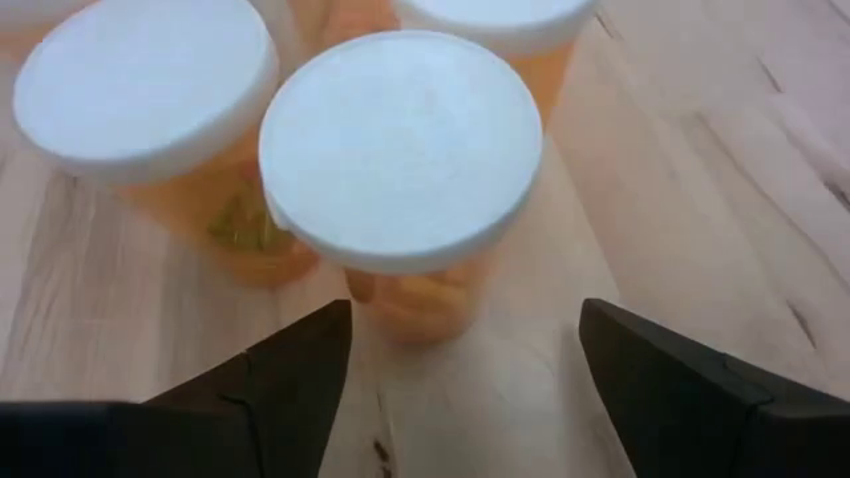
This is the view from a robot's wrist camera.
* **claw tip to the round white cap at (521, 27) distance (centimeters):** 6.6
